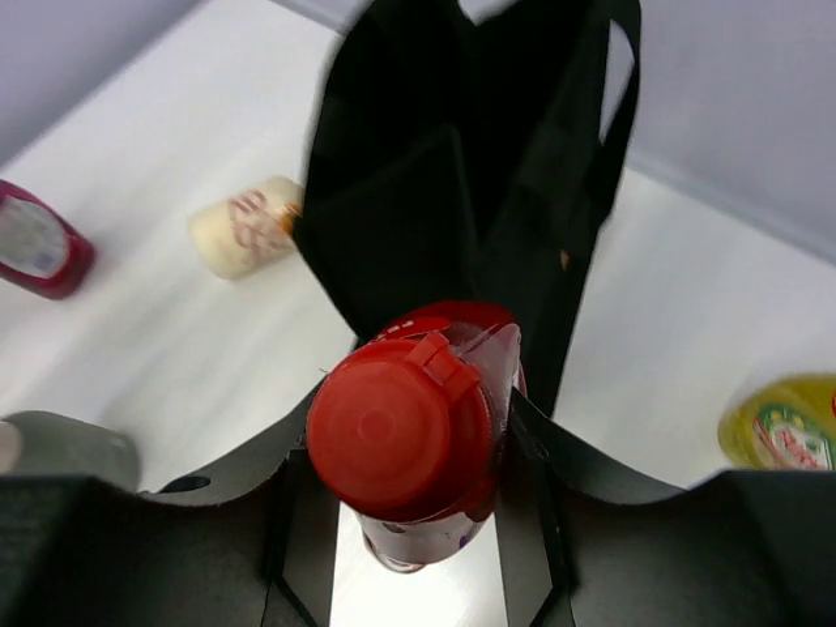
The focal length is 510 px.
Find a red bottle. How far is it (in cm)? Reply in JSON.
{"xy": [45, 255], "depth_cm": 54.6}
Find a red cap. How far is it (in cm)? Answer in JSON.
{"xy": [379, 417], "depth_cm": 8.4}
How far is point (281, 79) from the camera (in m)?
0.730
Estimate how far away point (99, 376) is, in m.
0.567
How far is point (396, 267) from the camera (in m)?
0.298
